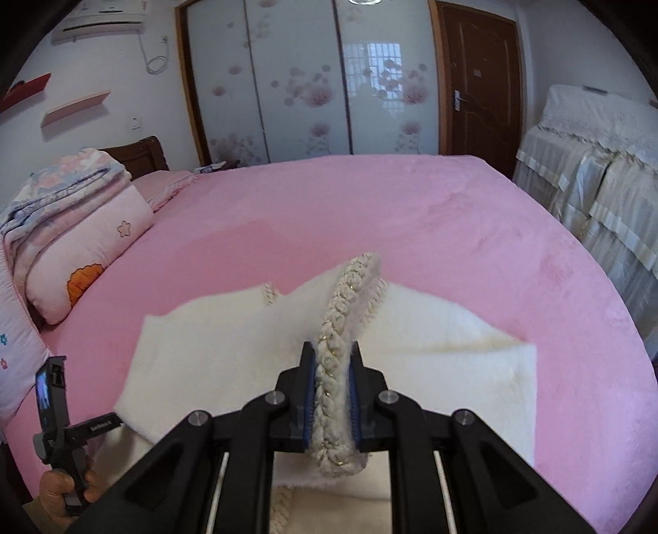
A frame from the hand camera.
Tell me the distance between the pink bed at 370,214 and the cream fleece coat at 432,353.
Straight line: 0.444m.
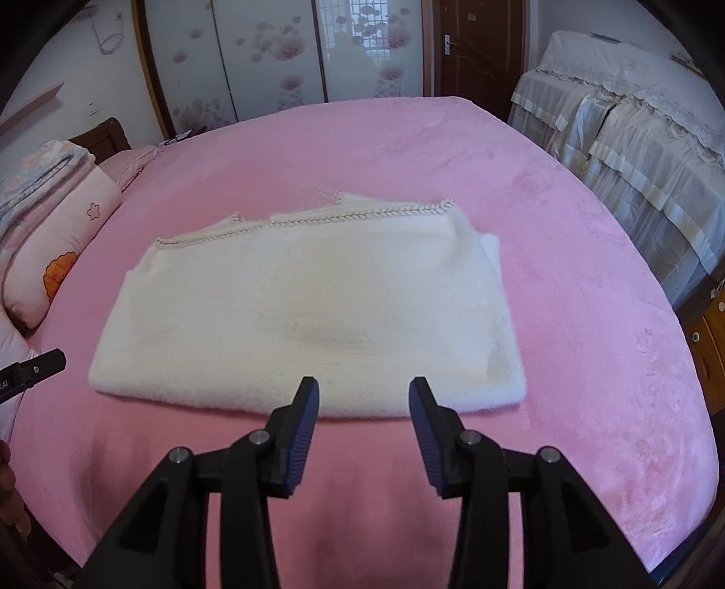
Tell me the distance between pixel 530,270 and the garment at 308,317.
Straight line: 0.288m.
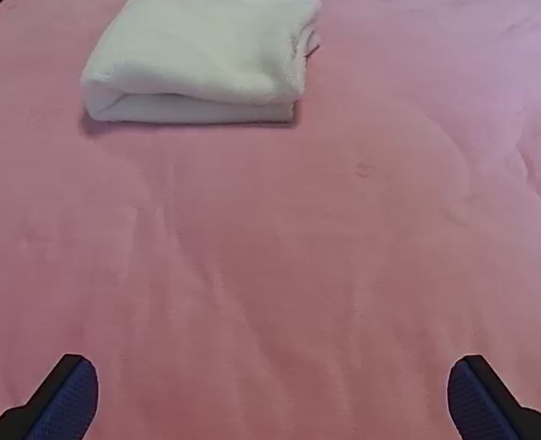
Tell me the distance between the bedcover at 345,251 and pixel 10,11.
Straight line: 0.948m.
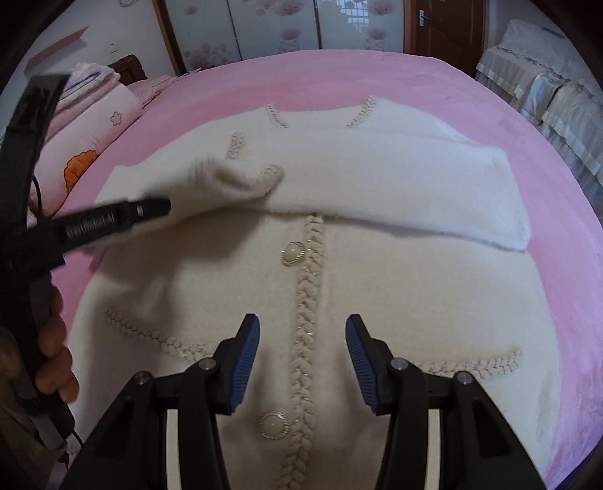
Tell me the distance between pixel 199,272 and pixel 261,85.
Straight line: 0.632m.
